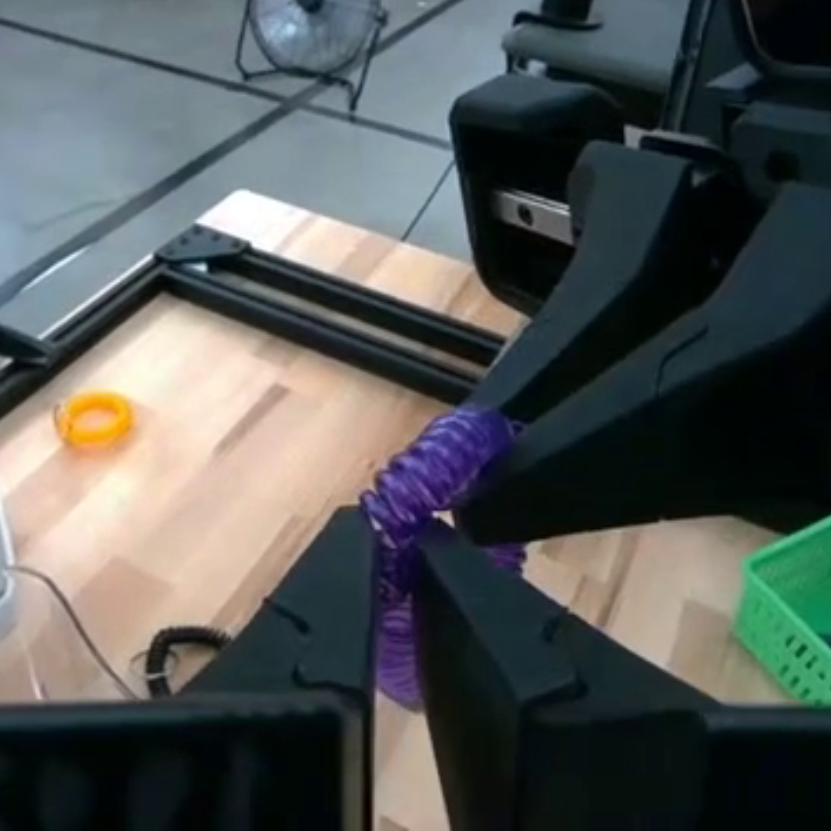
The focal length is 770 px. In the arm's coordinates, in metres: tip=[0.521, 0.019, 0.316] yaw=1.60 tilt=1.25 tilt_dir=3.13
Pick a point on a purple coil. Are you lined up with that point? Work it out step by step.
Purple coil: pixel (422, 486)
Where the gripper would land, going straight down: (402, 547)
Offset right in the image ≈ 0.001 m
Offset up in the image ≈ 0.003 m
Image right, in the arm's axes = (cos(yaw), sin(yaw)) = (cos(1.60), sin(1.60)) = (-0.029, 1.000)
Image up, in the arm's axes = (-sin(yaw), cos(yaw)) = (-1.000, -0.029)
Move = offset right · image right + offset up · image up = 0.001 · (-0.029, 1.000) + 0.003 · (-1.000, -0.029) = (-0.003, 0.001) m
Goal = tip + move = (0.521, 0.019) + (-0.003, 0.001) = (0.518, 0.020) m
Length of the move = √((-0.003)² + 0.001²) = 0.003 m
Lined up (within 0.02 m)? 0.003 < 0.02, so yes
